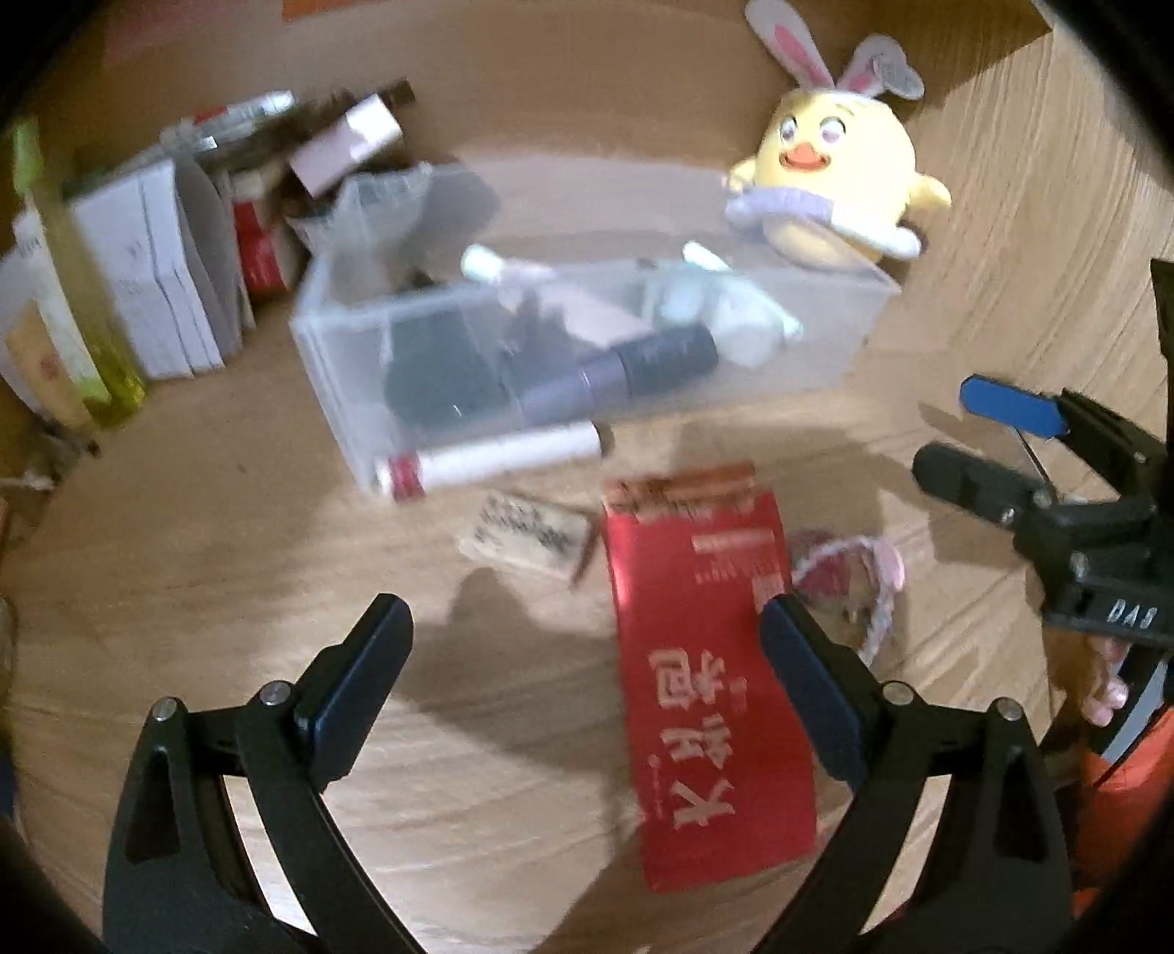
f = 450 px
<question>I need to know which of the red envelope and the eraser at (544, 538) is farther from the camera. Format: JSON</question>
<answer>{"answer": "eraser"}</answer>
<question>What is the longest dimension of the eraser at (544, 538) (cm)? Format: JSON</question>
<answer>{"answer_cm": 3.7}</answer>
